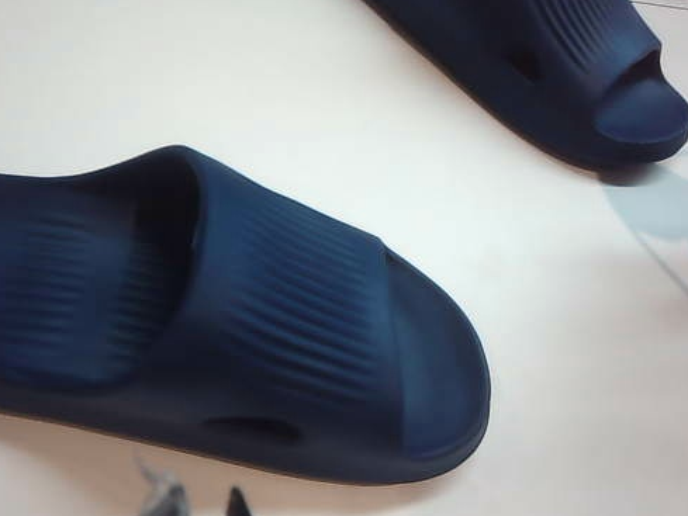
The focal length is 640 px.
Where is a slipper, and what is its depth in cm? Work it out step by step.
Pixel: (151, 297)
Opposite edges: (122, 433), (180, 148)
Size in the image = sqrt((180 - 122)**2 + (433 - 148)**2) = 291 px
Actual size ~ 10.8 cm
Depth = focal length * actual size / size in the image = 640 * 10.8 / 291 = 23.8 cm
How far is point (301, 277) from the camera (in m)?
0.228
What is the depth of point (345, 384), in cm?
22.5
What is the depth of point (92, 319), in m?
0.235
